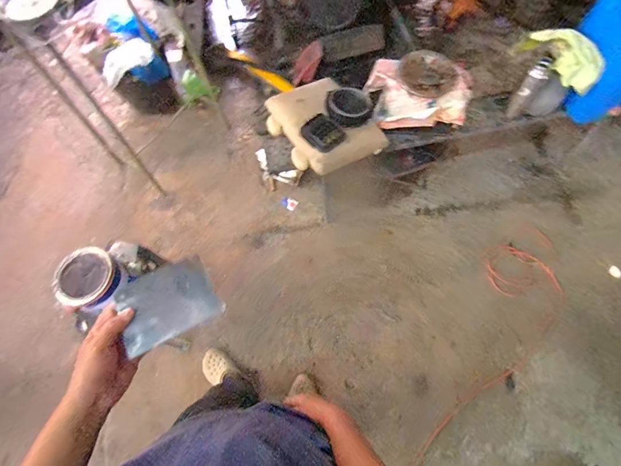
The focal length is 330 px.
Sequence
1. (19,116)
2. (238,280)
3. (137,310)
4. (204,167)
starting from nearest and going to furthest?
(137,310)
(238,280)
(204,167)
(19,116)

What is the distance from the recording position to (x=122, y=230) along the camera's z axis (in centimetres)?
170.8

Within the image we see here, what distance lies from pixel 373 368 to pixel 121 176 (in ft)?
5.506

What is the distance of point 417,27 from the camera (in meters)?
2.410

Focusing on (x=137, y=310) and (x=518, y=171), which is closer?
(x=137, y=310)

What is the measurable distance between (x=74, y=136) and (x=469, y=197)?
2372 millimetres

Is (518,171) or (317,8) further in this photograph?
(317,8)

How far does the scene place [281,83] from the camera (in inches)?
81.09

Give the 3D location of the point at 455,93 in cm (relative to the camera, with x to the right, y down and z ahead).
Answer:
(52.0, -50.0, 118.3)

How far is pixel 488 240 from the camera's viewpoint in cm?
168.0

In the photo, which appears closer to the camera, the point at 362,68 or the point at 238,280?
the point at 238,280

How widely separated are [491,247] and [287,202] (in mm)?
1065

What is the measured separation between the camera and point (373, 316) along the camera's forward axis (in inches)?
57.23

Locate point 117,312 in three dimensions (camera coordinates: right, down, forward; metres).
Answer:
(-0.270, 0.111, 0.462)

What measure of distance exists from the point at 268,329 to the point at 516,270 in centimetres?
120.0

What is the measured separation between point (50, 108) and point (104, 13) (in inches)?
28.89

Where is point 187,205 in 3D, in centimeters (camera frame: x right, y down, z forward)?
(-66.8, -14.7, 179.0)

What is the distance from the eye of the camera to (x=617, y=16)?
1.184m

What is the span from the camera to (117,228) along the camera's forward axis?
1.724m

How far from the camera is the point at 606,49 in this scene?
120.1cm

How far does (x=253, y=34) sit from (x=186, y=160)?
105.1 cm

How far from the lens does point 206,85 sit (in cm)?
201.0

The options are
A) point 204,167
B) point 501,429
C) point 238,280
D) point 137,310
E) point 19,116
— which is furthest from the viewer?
point 19,116
